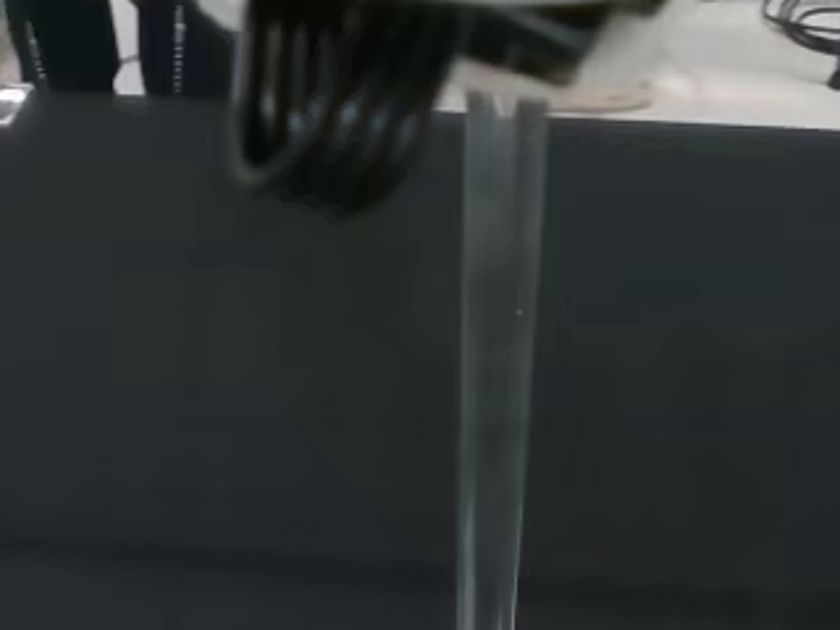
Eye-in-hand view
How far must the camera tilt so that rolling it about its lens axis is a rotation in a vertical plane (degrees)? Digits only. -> 36
